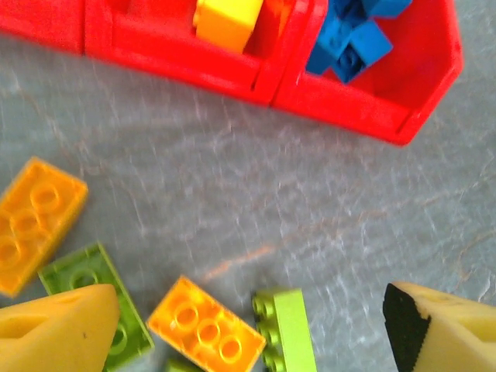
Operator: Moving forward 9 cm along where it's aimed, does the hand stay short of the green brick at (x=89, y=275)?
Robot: no
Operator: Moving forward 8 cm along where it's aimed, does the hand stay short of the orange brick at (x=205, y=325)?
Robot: no
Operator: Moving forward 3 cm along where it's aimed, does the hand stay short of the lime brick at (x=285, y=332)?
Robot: yes
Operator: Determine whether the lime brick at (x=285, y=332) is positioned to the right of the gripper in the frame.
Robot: yes
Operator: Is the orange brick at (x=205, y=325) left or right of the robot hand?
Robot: left
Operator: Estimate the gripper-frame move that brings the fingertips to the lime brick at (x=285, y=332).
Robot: right 0.022 m; down 0.081 m; forward 0.053 m
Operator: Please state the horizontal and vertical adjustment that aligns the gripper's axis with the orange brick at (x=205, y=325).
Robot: left 0.024 m; down 0.073 m
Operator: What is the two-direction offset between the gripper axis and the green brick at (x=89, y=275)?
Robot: left 0.085 m; down 0.042 m
